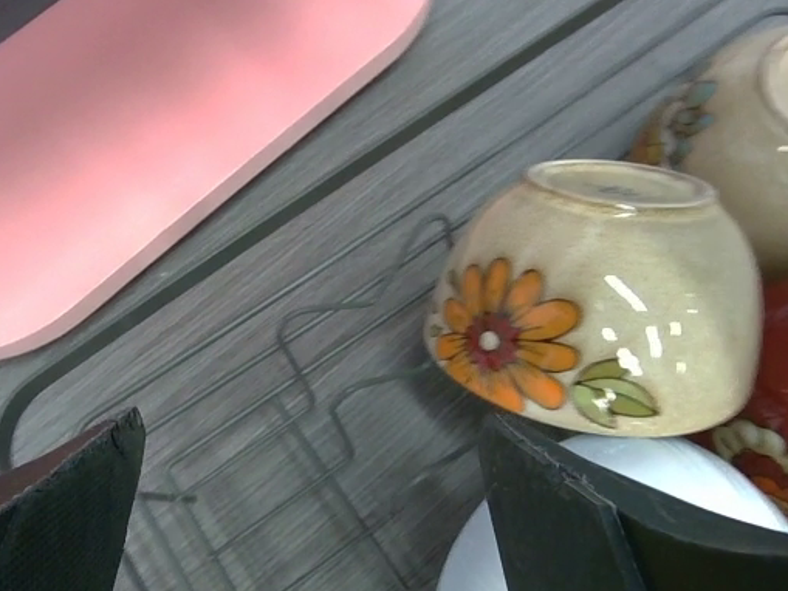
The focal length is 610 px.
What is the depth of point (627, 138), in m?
0.33
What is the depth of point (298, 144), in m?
0.35
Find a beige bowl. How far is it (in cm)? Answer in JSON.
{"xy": [596, 307], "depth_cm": 17.6}
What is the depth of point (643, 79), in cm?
34.0
